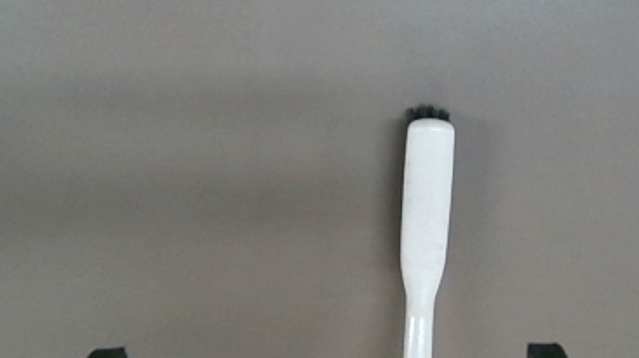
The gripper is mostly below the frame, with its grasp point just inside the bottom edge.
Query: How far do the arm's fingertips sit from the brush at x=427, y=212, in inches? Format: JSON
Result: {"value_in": 15.3}
